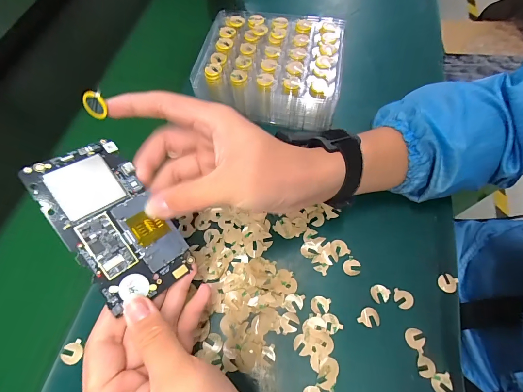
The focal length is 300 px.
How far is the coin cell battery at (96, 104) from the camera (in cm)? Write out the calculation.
Opposite edges: (87, 89), (102, 120)
Real size ≈ 2.6 cm
Apparent size = √((102 − 87)² + (120 − 89)²) = 34 px
Distance from the camera = focal length × real size / apparent size = 300 × 2.6 / 34 = 22.9 cm
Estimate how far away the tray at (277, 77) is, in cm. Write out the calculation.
Opposite edges: (190, 74), (341, 74)
Real size ≈ 19.5 cm
Apparent size = 341 − 190 = 151 px
Distance from the camera = focal length × real size / apparent size = 300 × 19.5 / 151 = 38.7 cm
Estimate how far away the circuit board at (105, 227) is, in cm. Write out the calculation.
Opposite edges: (63, 155), (161, 293)
Real size ≈ 12.5 cm
Apparent size = √((161 − 63)² + (293 − 155)²) = 169 px
Distance from the camera = focal length × real size / apparent size = 300 × 12.5 / 169 = 22.2 cm
